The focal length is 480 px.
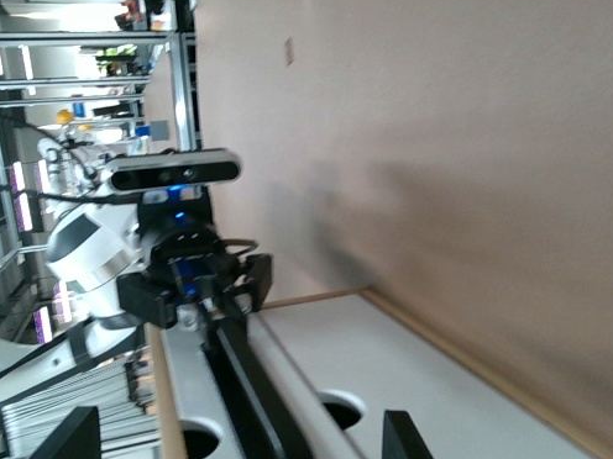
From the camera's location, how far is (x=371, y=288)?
1.465ft

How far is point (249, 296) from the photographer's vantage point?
0.36 metres

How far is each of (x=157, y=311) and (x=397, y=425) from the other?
0.25 m

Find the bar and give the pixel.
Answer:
(250,409)

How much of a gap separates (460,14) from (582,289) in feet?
0.57

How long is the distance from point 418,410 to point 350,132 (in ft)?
0.88

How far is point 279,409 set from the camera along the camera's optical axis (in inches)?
7.95

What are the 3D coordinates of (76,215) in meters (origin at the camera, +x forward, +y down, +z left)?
(0.510, -0.016, 0.253)

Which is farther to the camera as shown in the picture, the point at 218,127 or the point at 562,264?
the point at 218,127

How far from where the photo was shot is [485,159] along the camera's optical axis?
0.29 meters

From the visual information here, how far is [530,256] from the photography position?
268 mm

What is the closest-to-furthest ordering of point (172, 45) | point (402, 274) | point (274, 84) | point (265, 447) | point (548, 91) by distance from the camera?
point (265, 447) → point (548, 91) → point (402, 274) → point (274, 84) → point (172, 45)

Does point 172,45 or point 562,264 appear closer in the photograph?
point 562,264

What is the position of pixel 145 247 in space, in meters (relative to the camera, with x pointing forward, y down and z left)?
(0.425, 0.016, 0.146)

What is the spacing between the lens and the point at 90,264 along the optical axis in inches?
20.20

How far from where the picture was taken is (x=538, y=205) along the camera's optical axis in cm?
26.0

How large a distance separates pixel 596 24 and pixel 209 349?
0.27 meters

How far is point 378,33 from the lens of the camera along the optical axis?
1.269 ft
